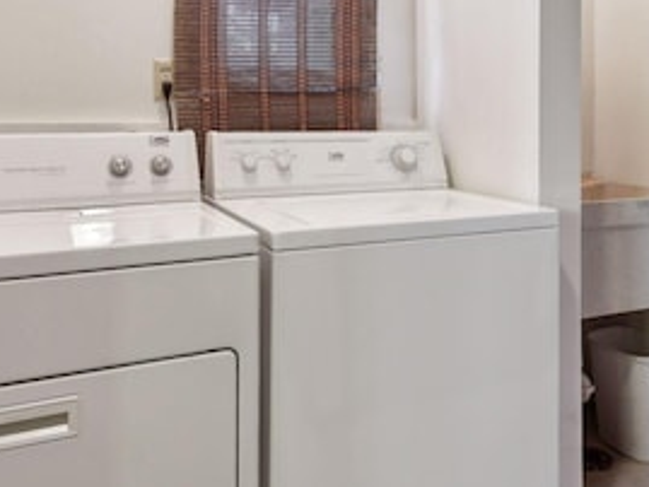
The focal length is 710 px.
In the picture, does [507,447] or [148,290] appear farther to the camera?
[507,447]

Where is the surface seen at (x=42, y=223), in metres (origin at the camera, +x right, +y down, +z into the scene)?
(-0.56, -0.05, 1.56)

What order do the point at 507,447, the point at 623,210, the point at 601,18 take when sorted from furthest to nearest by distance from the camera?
the point at 601,18 > the point at 623,210 > the point at 507,447

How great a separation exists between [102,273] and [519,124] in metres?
1.00

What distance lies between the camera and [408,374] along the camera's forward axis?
1417 mm

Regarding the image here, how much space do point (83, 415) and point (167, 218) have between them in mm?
474

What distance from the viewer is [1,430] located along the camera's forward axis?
1.22 meters

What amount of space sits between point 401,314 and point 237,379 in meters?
0.32

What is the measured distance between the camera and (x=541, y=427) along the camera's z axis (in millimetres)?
1550

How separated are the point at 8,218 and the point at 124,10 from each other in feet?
2.27

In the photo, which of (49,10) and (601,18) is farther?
(601,18)

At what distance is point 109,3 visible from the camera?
198 cm

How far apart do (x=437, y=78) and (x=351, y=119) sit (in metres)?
0.30

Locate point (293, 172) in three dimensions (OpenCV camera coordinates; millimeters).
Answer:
(-75, -195, 1916)

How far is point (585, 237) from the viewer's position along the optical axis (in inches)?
76.1

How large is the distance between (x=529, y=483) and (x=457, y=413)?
26cm

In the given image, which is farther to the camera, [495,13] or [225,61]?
[225,61]

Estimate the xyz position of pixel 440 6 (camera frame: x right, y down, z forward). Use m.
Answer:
(0.35, -0.72, 2.05)

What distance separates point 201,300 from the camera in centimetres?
129

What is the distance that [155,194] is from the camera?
1820 millimetres

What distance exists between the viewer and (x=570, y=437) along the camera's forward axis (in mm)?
1735

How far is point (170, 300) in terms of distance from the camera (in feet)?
4.16

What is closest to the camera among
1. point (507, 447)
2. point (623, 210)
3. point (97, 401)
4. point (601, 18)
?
point (97, 401)
